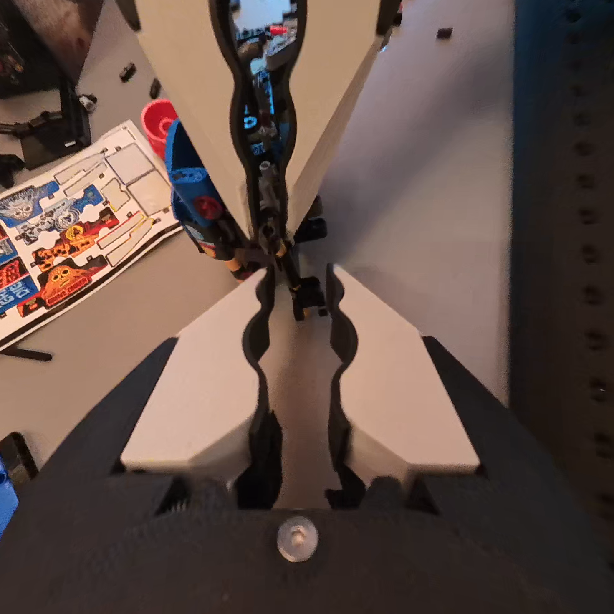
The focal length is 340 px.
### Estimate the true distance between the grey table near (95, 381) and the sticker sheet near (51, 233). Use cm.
10.6cm

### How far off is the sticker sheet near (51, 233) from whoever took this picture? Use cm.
21.4cm

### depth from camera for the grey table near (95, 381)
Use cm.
18.0cm

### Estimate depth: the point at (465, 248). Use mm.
191mm

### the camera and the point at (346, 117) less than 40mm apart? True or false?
False

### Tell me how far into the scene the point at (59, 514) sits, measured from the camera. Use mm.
55mm

